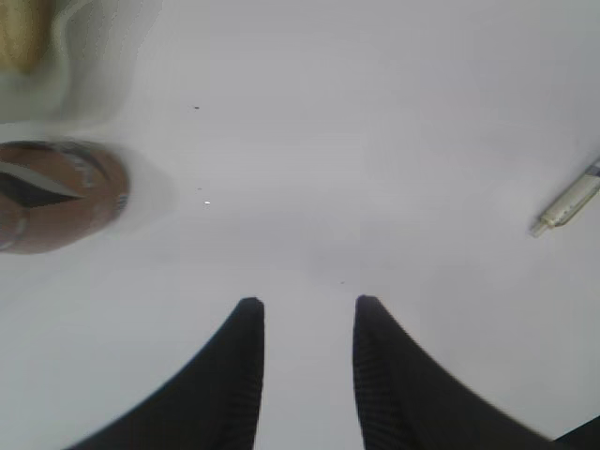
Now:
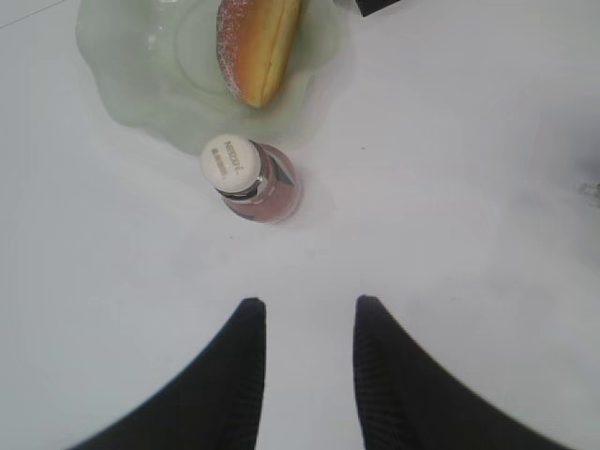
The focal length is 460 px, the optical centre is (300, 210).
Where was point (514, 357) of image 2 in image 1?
[418, 334]
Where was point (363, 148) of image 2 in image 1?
[196, 108]
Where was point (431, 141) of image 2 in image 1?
[285, 85]
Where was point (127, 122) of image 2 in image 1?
out of view
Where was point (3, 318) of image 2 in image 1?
out of view
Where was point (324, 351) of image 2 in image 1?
hidden
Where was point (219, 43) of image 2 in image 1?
out of view
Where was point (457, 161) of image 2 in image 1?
[322, 108]
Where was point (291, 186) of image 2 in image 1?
[72, 200]
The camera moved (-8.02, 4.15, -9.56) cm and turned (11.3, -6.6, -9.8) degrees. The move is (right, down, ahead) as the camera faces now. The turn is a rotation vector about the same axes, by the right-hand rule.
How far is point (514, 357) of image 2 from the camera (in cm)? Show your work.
Same point in image 1: (418, 334)
Lens distortion: small
With the camera's turn undone = (418, 334) rotated by (-11.3, 6.6, 9.8) degrees = (455, 471)
Disparity in y = 471 − 357 = 114 px
Pixels from centre = 471 − 210 = 261 px
Depth = (focal length × move down − pixels from centre × move ahead) ÷ disparity = (460 × 4.15 − 261 × (-9.56)) ÷ 114 = (1909 − (-2495.16)) ÷ 114 = 4404.16 ÷ 114 = 38.6 cm
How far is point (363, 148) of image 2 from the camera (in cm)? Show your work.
Same point in image 1: (196, 108)
Lens distortion: small
With the camera's turn undone = (196, 108) rotated by (-11.3, 6.6, 9.8) degrees = (263, 190)
Disparity in x = 263 − 363 = -100 px
Pixels from centre = 263 − 300 = -37 px
Depth = (focal length × move right − pixels from centre × move ahead) ÷ disparity = (460 × (-8.02) − (-37) × (-9.56)) ÷ (-100) = (-3689.2 − 353.72) ÷ (-100) = -4042.92 ÷ (-100) = 40.4 cm
